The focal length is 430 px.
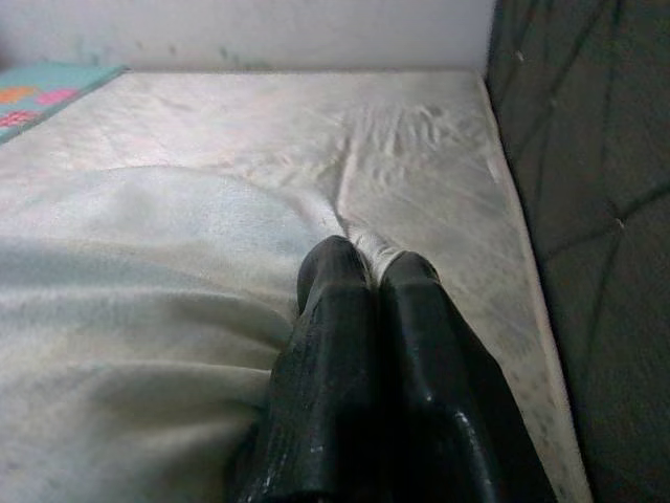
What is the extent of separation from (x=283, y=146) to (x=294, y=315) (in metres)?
0.882

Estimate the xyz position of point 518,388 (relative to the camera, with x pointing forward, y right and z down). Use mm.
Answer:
(469, 200, 157)

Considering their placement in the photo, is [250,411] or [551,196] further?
[551,196]

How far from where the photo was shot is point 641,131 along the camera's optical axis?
1.196 feet

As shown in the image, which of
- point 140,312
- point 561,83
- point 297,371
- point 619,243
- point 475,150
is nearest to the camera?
point 297,371

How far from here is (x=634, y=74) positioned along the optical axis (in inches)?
15.04

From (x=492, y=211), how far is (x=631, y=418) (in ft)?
1.402

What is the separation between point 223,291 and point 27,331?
0.119ft

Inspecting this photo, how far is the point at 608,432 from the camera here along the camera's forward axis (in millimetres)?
376

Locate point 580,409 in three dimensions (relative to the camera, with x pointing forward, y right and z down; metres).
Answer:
(0.433, 0.248, 0.167)

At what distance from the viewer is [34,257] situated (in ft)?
0.307

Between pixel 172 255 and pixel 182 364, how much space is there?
47 millimetres

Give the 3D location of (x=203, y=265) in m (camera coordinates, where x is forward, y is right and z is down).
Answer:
(0.110, -0.035, 0.005)

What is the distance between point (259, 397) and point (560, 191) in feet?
1.852

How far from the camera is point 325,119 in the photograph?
1027 millimetres

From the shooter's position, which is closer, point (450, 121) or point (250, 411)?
point (250, 411)

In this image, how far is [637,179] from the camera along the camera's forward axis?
1.193 ft

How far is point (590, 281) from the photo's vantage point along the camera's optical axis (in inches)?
17.18

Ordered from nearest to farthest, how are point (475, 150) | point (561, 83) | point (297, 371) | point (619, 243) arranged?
point (297, 371)
point (619, 243)
point (561, 83)
point (475, 150)

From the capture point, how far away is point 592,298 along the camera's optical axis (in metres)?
0.430

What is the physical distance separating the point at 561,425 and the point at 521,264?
0.806ft

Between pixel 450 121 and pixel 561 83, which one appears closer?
pixel 561 83

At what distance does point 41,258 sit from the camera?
0.307ft
